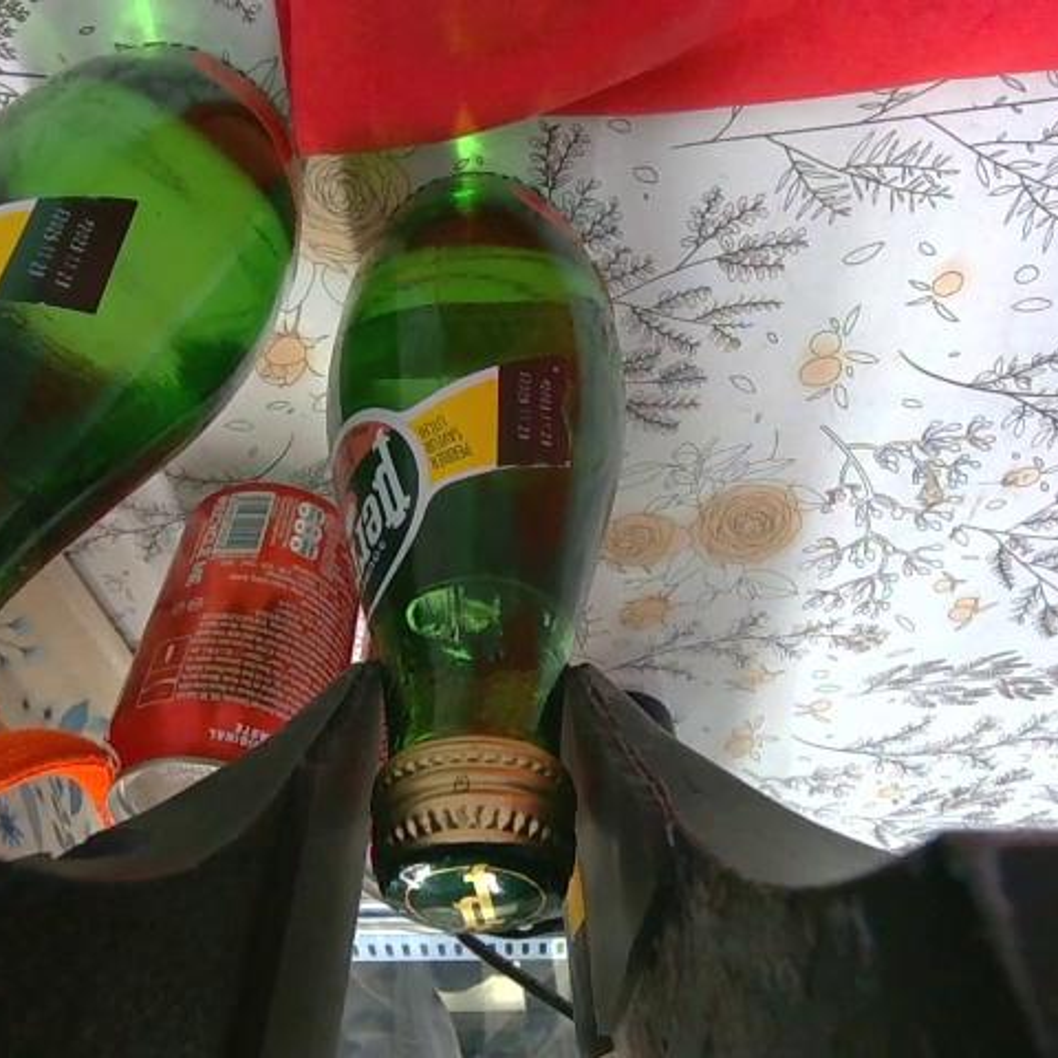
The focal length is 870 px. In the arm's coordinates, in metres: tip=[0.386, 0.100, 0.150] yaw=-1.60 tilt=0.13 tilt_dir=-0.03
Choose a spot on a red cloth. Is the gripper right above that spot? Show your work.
Red cloth: pixel (386, 71)
Going straight down, the gripper lands at: (471, 646)
Offset right in the image: about -0.020 m
Offset up in the image: about 0.059 m
Image right, in the arm's axes = (cos(yaw), sin(yaw)) = (cos(-1.60), sin(-1.60)) = (-0.029, -1.000)
Image up, in the arm's axes = (-sin(yaw), cos(yaw)) = (1.000, -0.029)
Move = offset right * image right + offset up * image up = -0.020 * (-0.029, -1.000) + 0.059 * (1.000, -0.029) = (0.060, 0.018) m
New position = tip + move = (0.386, 0.100) + (0.060, 0.018) = (0.446, 0.118) m
Length of the move = sqrt(0.060^2 + 0.018^2) = 0.063 m
Lined up (within 0.02 m)? 0.063 >= 0.02, so no
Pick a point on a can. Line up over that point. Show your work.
Can: pixel (250, 633)
Going straight down, the gripper lands at: (471, 646)
Offset right in the image: about -0.065 m
Offset up in the image: about -0.072 m
Image right, in the arm's axes = (cos(yaw), sin(yaw)) = (cos(-1.60), sin(-1.60)) = (-0.029, -1.000)
Image up, in the arm's axes = (-sin(yaw), cos(yaw)) = (1.000, -0.029)
Move = offset right * image right + offset up * image up = -0.065 * (-0.029, -1.000) + (-0.072) * (1.000, -0.029) = (-0.070, 0.067) m
New position = tip + move = (0.386, 0.100) + (-0.070, 0.067) = (0.316, 0.167) m
Length of the move = sqrt((-0.070)^2 + 0.067^2) = 0.097 m
Lined up before moving (within 0.02 m)? 0.097 >= 0.02, so no
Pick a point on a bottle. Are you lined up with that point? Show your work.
Bottle: pixel (93, 263)
Going straight down, the gripper lands at: (471, 646)
Offset right in the image: about -0.060 m
Offset up in the image: about 0.055 m
Image right, in the arm's axes = (cos(yaw), sin(yaw)) = (cos(-1.60), sin(-1.60)) = (-0.029, -1.000)
Image up, in the arm's axes = (-sin(yaw), cos(yaw)) = (1.000, -0.029)
Move = offset right * image right + offset up * image up = -0.060 * (-0.029, -1.000) + 0.055 * (1.000, -0.029) = (0.057, 0.058) m
New position = tip + move = (0.386, 0.100) + (0.057, 0.058) = (0.443, 0.158) m
Length of the move = sqrt(0.057^2 + 0.058^2) = 0.081 m
Lined up (within 0.02 m)? 0.081 >= 0.02, so no
